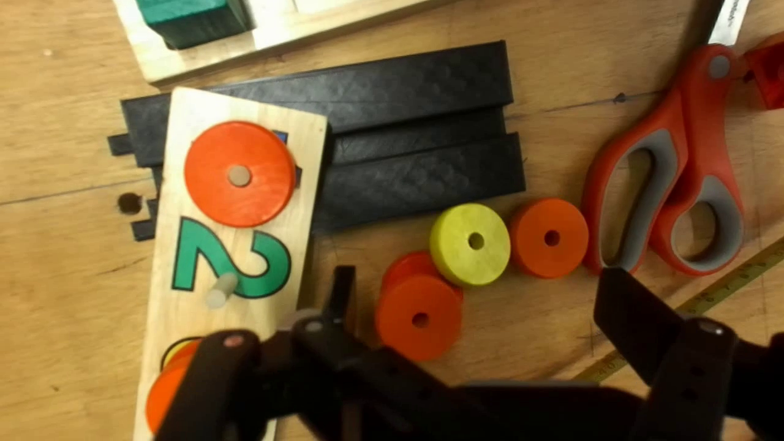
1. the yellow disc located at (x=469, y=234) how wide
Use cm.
3.5
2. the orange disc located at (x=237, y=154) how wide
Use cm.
3.6
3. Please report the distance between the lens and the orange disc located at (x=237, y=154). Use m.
0.151
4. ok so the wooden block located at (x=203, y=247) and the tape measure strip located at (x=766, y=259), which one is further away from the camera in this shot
tape measure strip
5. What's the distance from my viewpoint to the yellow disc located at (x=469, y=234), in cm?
19.0
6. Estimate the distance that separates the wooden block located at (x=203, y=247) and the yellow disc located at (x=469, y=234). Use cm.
10.5
